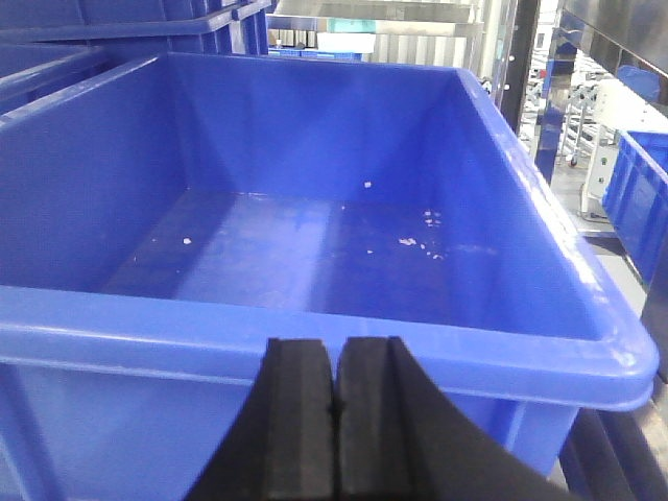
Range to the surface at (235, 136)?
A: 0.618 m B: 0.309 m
A
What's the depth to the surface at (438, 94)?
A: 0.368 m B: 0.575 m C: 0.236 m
B
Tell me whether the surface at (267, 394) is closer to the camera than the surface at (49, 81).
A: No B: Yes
B
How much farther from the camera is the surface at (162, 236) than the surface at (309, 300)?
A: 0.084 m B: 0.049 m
A
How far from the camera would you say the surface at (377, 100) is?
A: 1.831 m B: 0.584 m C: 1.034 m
B
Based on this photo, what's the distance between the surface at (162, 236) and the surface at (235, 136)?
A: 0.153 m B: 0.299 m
A
